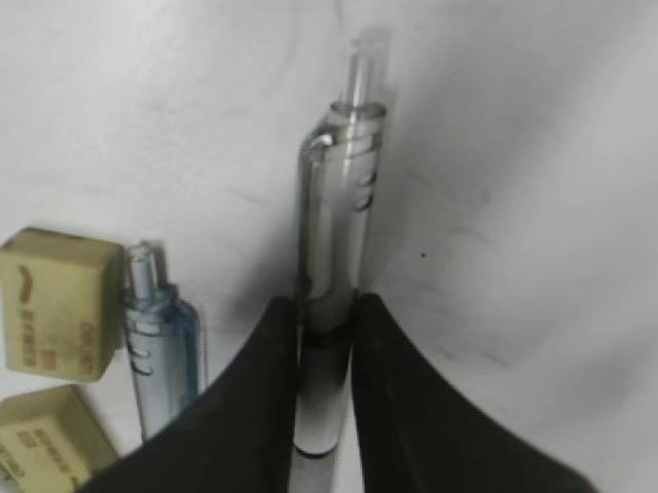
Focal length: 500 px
(1) Can you tell how far the surface at [599, 229] is from the camera (inches)?
Solution: 4.5 inches.
(2) Tell me the distance from the camera to the surface at [457, 186]. (Unit: inches)
Solution: 4.3 inches.
(3) Find a grey pen and give the pixel.
Solution: [334, 225]
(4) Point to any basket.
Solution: This photo doesn't show any basket.
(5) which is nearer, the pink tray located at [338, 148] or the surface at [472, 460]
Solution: I don't see any pink tray in this image.
